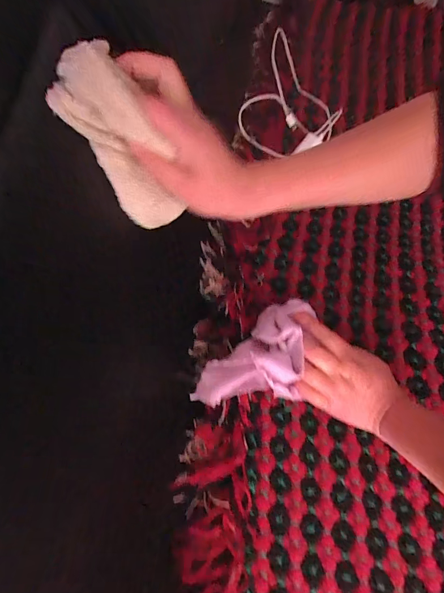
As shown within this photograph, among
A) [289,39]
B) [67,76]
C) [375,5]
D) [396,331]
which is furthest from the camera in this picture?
[375,5]

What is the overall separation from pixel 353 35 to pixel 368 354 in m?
0.592

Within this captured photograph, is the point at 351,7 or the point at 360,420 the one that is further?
the point at 351,7

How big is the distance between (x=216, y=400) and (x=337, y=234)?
11.91 inches

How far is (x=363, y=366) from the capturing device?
0.395 m

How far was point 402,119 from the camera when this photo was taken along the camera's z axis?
0.945ft

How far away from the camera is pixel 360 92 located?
638mm

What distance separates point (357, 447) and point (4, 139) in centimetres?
53.5

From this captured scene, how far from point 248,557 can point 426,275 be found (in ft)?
1.389

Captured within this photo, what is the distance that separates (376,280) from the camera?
1.565 feet

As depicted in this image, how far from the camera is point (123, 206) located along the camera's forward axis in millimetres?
298

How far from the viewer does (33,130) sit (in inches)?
14.05

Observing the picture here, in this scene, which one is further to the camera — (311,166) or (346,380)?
(346,380)

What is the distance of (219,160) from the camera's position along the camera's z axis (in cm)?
29.5

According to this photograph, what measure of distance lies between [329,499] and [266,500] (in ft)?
0.239

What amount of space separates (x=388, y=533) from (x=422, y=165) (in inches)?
15.21

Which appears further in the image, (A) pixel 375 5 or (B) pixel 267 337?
(A) pixel 375 5

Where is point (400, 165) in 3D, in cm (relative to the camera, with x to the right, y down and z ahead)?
(16.2, -11.9, 30.3)

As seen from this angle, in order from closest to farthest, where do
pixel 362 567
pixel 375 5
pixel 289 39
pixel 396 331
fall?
pixel 362 567 → pixel 396 331 → pixel 289 39 → pixel 375 5

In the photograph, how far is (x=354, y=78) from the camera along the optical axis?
61.6 cm

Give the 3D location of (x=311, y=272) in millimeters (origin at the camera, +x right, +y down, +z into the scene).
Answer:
(130, -34, 481)

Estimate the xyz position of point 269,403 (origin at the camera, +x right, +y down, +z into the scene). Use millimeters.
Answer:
(58, 132, 411)

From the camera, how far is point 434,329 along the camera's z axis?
1.485ft
